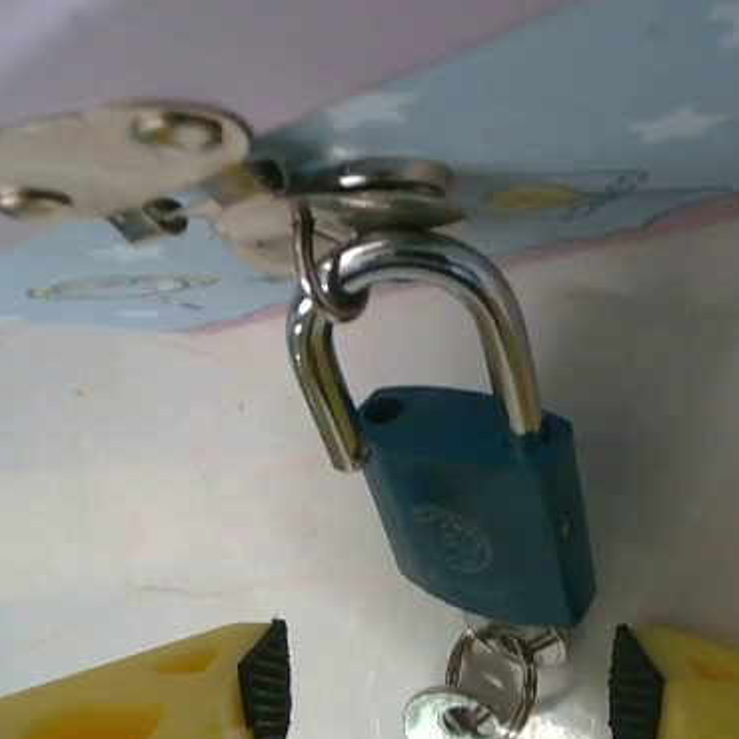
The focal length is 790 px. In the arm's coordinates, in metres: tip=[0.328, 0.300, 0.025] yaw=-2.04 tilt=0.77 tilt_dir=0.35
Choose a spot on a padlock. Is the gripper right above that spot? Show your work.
Padlock: at (476, 514)
Spot straight below the gripper: (494, 644)
Gap right in the image ≈ 0.008 m (measured parallel to the ground, though from here the point appears left of the landing spot)
Gap up in the image ≈ 0.020 m
Image right, in the arm's axes = (cos(yaw), sin(yaw)) = (cos(-2.04), sin(-2.04)) = (-0.452, -0.892)
Image up, in the arm's axes = (-sin(yaw), cos(yaw)) = (0.892, -0.452)
Move = gap right · image right + gap up · image up = 0.008 · (-0.452, -0.892) + 0.020 · (0.892, -0.452) = (0.014, -0.016) m
Goal = tip + move = (0.328, 0.300) + (0.014, -0.016) = (0.342, 0.284) m
Distance to move = √(0.014² + (-0.016)²) = 0.021 m
Lined up (within 0.02 m)? 0.021 ≥ 0.02, so no
